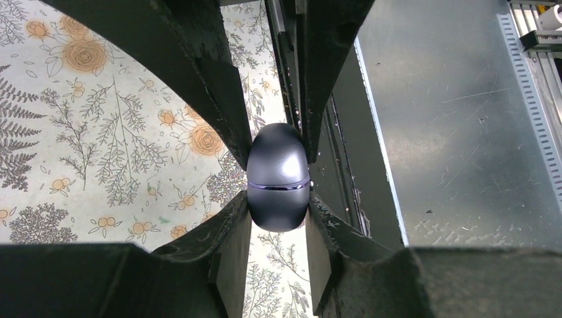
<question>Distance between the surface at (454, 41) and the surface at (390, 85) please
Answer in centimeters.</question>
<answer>They're about 18.3 cm apart.</answer>
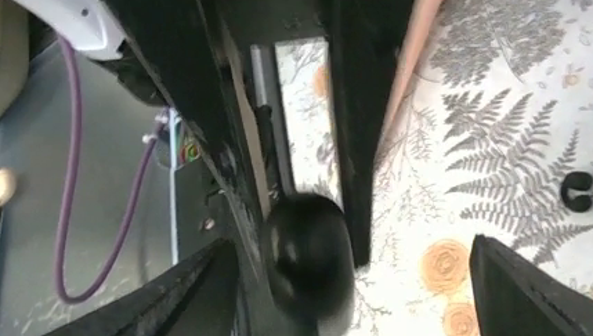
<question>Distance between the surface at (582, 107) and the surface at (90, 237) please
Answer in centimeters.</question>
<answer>They're about 52.1 cm apart.</answer>
